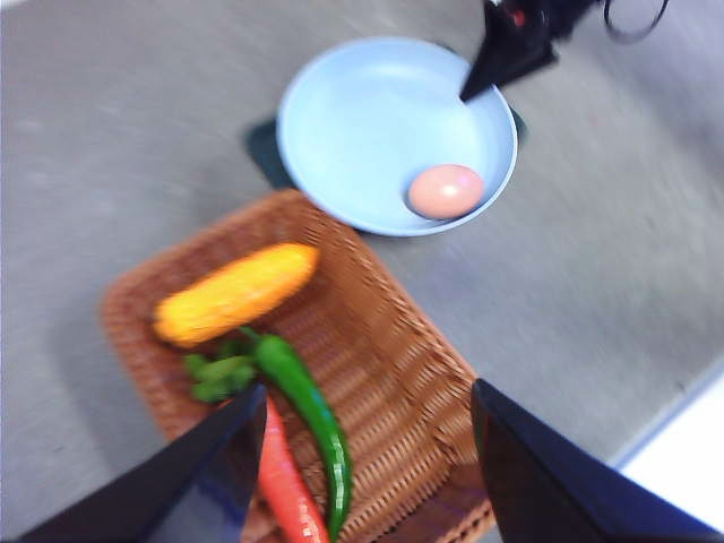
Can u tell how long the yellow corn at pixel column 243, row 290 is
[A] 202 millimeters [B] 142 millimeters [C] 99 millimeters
B
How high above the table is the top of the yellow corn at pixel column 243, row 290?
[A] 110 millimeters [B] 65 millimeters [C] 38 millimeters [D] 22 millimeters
B
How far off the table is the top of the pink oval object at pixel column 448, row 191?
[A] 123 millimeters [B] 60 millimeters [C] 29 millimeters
B
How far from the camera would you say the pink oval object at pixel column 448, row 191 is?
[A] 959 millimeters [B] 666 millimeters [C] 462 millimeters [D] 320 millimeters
C
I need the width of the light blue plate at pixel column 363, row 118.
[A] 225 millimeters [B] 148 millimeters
A
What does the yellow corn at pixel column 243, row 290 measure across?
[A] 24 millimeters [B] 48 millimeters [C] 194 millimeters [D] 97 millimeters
B
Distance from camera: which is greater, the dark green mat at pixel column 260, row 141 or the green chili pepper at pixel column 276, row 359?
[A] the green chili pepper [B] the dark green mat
B
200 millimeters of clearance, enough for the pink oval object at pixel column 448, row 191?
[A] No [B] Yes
B
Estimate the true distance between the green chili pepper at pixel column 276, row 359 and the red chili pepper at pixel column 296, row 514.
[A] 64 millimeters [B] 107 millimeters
B
